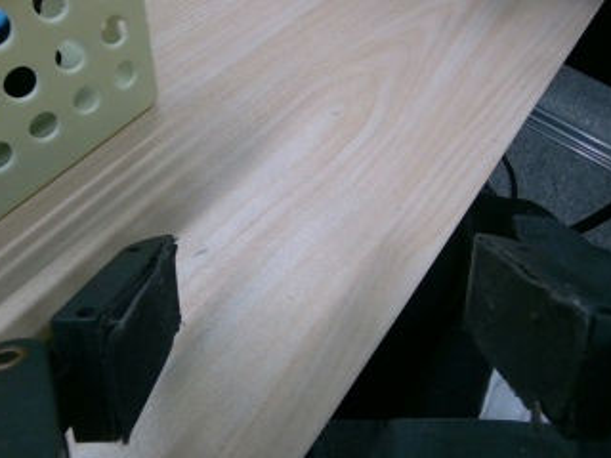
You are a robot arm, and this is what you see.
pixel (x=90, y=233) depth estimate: 12.3 cm
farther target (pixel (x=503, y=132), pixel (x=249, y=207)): Pixel (x=503, y=132)
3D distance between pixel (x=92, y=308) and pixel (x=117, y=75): 9.2 cm
